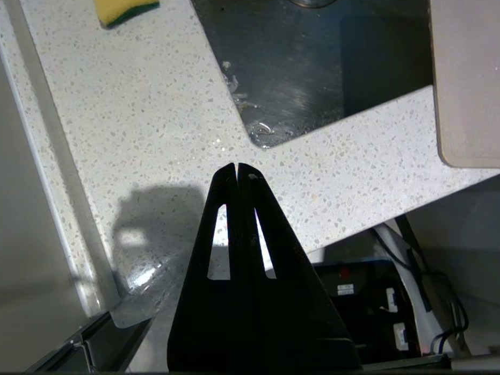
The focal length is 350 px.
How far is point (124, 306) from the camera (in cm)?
29.7
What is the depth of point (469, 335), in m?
0.975
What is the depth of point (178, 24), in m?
0.329
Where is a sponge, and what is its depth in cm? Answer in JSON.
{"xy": [121, 3], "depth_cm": 31.4}
